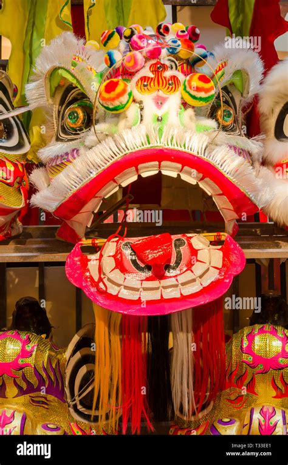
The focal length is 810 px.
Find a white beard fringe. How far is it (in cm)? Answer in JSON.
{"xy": [149, 141], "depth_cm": 188.3}
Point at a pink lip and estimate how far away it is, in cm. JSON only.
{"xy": [160, 305], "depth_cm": 181.0}
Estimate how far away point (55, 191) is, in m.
1.94
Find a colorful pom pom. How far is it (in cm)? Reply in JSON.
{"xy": [115, 95], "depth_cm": 192.4}
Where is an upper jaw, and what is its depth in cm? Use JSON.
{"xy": [147, 162], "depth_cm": 186.4}
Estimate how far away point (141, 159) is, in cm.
185.6
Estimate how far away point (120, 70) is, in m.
2.03
